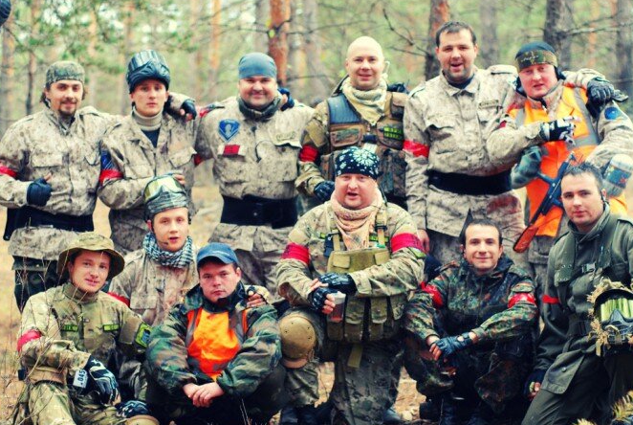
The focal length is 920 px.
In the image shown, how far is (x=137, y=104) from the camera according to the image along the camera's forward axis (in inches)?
283

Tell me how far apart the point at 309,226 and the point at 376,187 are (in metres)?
0.55

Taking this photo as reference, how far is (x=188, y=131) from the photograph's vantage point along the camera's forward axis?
735 centimetres

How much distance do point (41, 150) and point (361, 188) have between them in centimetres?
254

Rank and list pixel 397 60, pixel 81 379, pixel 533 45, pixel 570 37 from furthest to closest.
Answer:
pixel 397 60 > pixel 570 37 > pixel 533 45 > pixel 81 379

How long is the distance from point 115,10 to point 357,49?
6198 millimetres

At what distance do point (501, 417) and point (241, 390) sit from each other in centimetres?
194

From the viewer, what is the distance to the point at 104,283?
6521mm

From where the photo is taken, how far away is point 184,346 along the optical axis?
5943 mm

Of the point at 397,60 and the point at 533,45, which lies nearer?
the point at 533,45

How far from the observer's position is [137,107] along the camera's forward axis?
7209mm

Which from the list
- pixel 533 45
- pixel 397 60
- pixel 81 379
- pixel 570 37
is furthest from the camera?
pixel 397 60

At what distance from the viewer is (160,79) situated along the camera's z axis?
708 cm

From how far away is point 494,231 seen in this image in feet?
20.7

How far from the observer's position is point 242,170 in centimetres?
727

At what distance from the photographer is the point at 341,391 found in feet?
21.0

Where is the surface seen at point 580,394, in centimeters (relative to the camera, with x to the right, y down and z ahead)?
(167, 115, 577)

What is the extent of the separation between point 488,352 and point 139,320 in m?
2.40

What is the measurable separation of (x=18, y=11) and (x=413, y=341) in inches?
265

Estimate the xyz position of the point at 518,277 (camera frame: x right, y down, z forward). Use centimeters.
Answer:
(140, 45, 633)

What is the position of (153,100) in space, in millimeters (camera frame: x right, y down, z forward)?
(-1260, -861, 7119)

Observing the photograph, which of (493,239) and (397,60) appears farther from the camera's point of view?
(397,60)

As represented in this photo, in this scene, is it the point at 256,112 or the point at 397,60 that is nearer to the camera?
the point at 256,112
